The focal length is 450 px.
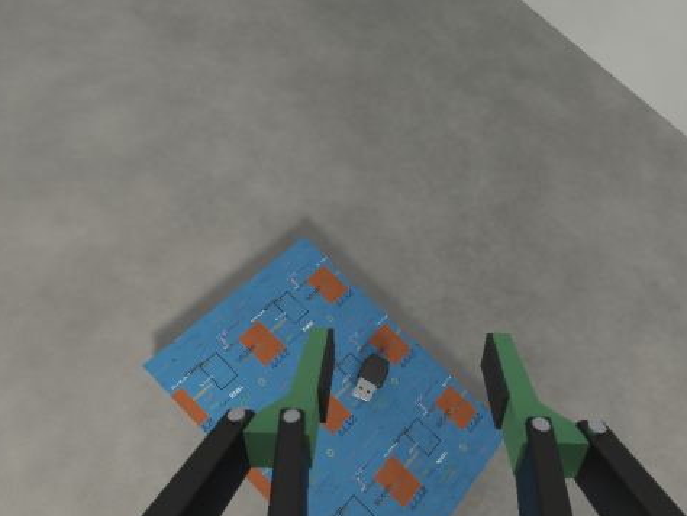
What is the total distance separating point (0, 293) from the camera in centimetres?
30.0

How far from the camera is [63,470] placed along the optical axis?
0.26 metres

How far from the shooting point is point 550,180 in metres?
0.41

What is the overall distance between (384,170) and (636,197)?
0.25 metres

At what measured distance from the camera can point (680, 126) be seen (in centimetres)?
152.1

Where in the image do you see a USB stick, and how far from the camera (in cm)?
(370,377), 28.7 cm

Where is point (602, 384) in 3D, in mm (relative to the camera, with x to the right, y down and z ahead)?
(196, 96, 326)

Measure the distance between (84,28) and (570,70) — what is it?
0.47m

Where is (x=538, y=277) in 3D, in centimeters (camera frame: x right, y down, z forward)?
(16.0, 1.6, 36.0)

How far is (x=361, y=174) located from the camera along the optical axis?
0.38 meters

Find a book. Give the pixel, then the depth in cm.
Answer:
[364,448], 27.6 cm

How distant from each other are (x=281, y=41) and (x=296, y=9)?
4.8 centimetres

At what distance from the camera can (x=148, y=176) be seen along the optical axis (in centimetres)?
35.1

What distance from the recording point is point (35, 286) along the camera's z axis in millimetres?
305

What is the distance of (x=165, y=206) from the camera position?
13.46 inches

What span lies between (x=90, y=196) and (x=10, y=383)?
0.13 metres
